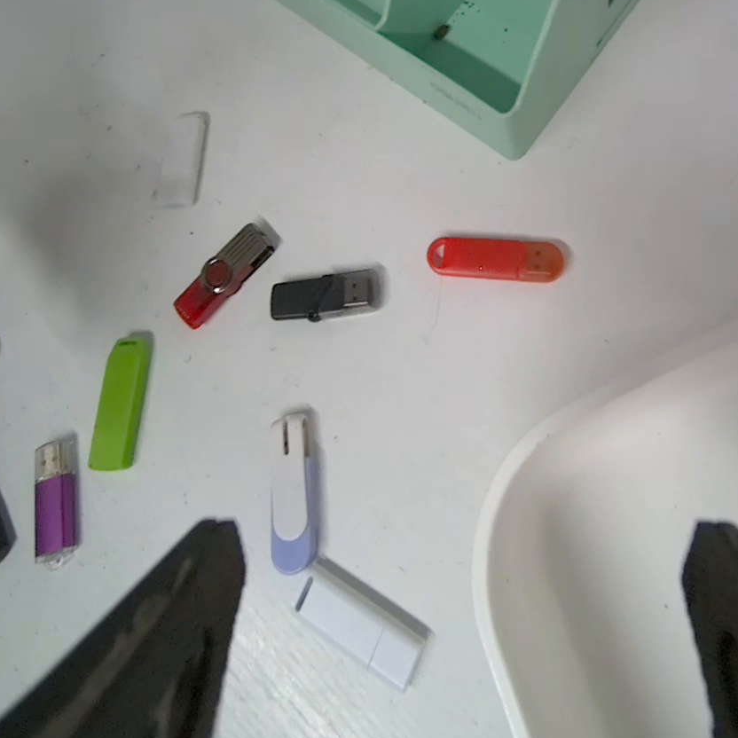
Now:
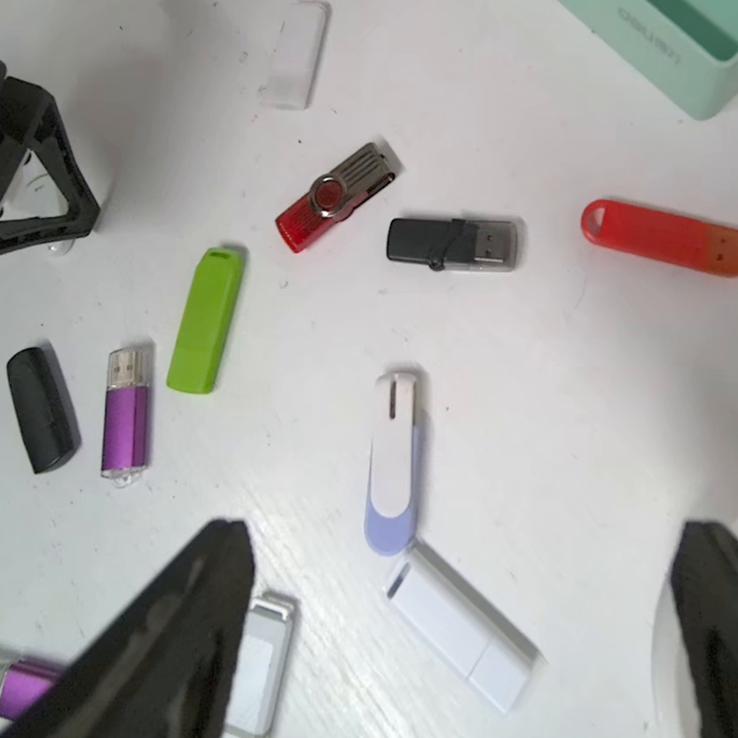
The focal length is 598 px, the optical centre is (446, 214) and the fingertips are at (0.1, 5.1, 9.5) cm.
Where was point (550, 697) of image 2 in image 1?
[441, 666]
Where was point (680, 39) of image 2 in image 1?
[474, 100]
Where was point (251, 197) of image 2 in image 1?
[152, 288]
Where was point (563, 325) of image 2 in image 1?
[423, 347]
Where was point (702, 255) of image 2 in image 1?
[523, 268]
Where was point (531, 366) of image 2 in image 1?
[400, 387]
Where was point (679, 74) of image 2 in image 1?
[484, 127]
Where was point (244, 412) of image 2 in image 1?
[161, 478]
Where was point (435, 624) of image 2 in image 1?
[339, 625]
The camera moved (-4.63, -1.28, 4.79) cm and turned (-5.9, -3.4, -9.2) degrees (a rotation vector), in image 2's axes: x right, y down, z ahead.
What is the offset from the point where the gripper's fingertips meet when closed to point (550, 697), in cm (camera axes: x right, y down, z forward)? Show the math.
In image 1: (441, 666)
Lens distortion: small
With the camera's turn undone = (441, 666) rotated by (5.9, 3.4, 9.2) degrees = (413, 572)
Shift in x = 413 − 550 = -137 px
Pixels from centre = 413 − 446 = -33 px
Depth = (focal length × move right − pixels from centre × move ahead) / shift = (598 × (-4.63) − (-33) × 4.79) / (-137) = (-2768.74 − (-158.07)) / (-137) = -2610.67 / (-137) = 19.1 cm
Right of the camera ≈ 3.3 cm
Down from the camera ≈ 14.4 cm
From the fingertips = (right, down, depth) − fingertips = (3.3, 14.4, 19.1) − (0.1, 5.1, 9.5) = (3.2, 9.3, 9.6) cm
Between the fingers? no
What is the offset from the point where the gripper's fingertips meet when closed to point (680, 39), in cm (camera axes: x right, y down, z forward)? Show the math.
In image 1: (474, 100)
Lens distortion: small
With the camera's turn undone = (474, 100) rotated by (5.9, 3.4, 9.2) degrees = (534, 43)
Shift in x = 534 − 680 = -146 px
Pixels from centre = 534 − 446 = 88 px
Depth = (focal length × move right − pixels from centre × move ahead) / shift = (598 × (-4.63) − 88 × 4.79) / (-146) = (-2768.74 − 421.52) / (-146) = -3190.26 / (-146) = 21.9 cm
Right of the camera ≈ 8.5 cm
Down from the camera ≈ -6.0 cm
From the fingertips = (right, down, depth) − fingertips = (8.5, -6.0, 21.9) − (0.1, 5.1, 9.5) = (8.4, -11.1, 12.4) cm
Between the fingers? no
